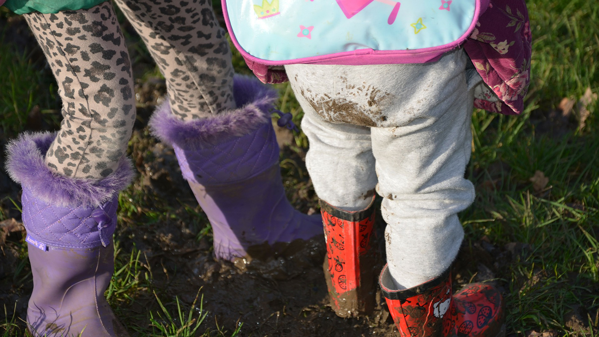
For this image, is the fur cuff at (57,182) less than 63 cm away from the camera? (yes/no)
no

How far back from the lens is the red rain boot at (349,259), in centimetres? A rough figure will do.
146 cm

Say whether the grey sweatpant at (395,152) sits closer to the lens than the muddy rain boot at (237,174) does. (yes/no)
yes

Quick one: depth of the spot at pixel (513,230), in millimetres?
1689 mm

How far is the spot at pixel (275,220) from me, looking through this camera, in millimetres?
1663 mm

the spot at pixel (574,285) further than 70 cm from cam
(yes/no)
yes

